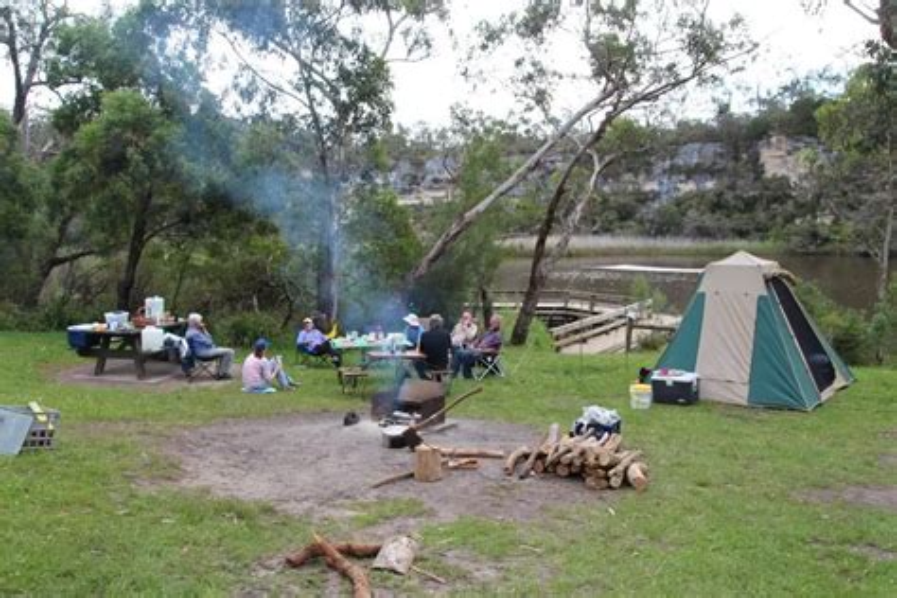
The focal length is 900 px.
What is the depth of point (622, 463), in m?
6.695
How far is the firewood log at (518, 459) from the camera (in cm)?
696.1
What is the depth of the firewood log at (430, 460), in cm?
660.2
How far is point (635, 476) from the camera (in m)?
6.549
